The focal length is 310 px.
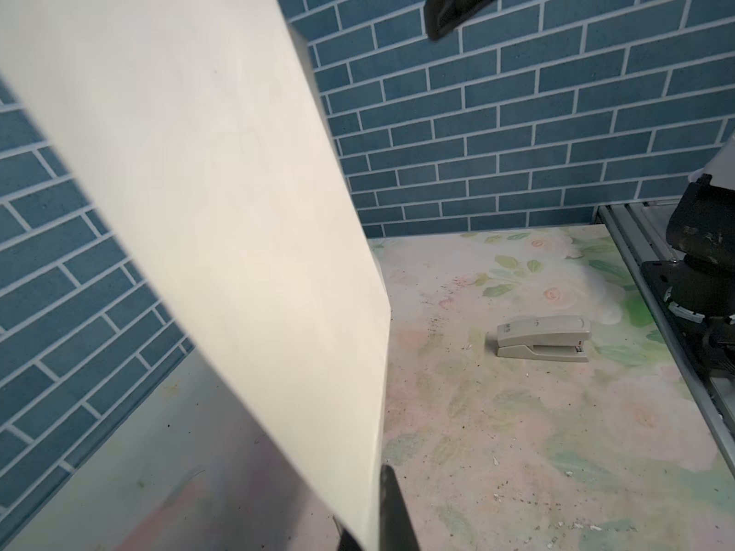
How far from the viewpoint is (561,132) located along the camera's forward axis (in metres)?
0.59

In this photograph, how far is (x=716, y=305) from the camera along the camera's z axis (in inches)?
13.56

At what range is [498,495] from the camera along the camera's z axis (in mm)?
271

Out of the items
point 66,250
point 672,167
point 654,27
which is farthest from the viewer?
point 672,167

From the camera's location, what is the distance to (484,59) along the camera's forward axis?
1.893ft

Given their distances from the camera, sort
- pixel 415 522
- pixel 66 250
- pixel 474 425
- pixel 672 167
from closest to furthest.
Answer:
pixel 415 522, pixel 474 425, pixel 66 250, pixel 672 167

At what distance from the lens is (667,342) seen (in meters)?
0.36

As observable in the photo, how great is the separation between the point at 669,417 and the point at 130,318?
731 mm

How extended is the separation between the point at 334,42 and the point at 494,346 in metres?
0.61

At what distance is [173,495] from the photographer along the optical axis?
34.9cm

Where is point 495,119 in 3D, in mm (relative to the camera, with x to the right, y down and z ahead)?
(249, -279, 617)

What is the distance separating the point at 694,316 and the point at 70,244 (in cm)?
81.9

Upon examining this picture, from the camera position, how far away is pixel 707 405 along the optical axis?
0.959 feet

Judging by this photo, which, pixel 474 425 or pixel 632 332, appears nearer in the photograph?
pixel 474 425

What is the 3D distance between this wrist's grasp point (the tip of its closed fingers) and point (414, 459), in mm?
262

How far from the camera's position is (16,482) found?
0.38 m

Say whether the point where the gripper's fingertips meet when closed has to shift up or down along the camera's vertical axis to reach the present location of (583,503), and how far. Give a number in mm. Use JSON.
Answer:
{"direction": "down", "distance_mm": 128}

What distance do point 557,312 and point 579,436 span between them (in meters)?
0.19

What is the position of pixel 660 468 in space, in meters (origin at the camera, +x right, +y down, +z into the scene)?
(0.264, 0.162, 0.259)

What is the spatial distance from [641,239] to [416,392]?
472 millimetres

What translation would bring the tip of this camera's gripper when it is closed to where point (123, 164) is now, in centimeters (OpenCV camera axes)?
(-3.2, -7.2, -4.8)

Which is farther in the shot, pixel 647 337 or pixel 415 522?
pixel 647 337

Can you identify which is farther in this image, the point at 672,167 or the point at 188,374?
the point at 672,167

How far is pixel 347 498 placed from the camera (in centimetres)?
6.7

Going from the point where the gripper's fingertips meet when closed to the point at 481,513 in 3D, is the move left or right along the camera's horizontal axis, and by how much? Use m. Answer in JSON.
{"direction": "right", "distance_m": 0.102}

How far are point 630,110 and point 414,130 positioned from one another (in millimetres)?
379

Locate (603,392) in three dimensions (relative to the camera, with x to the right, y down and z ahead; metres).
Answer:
(0.262, 0.122, 0.327)
